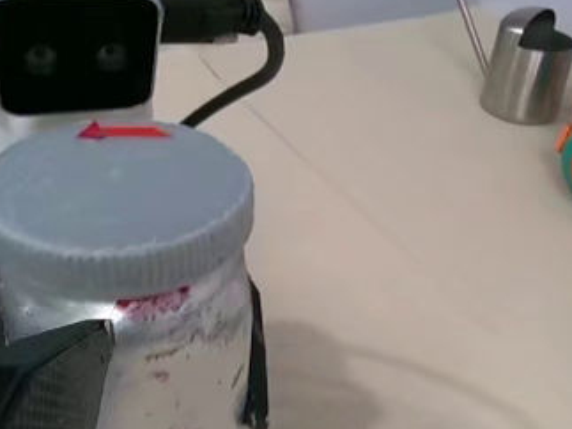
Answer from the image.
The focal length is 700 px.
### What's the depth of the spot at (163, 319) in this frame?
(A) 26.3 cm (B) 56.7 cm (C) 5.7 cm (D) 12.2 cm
(D) 12.2 cm

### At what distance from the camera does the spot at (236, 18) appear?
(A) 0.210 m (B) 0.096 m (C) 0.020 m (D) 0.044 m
(A) 0.210 m

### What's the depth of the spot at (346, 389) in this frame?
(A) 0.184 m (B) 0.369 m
(B) 0.369 m

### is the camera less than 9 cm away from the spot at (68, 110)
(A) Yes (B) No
(B) No

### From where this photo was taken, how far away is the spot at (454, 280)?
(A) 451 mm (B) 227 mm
(A) 451 mm

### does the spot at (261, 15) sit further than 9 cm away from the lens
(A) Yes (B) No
(A) Yes

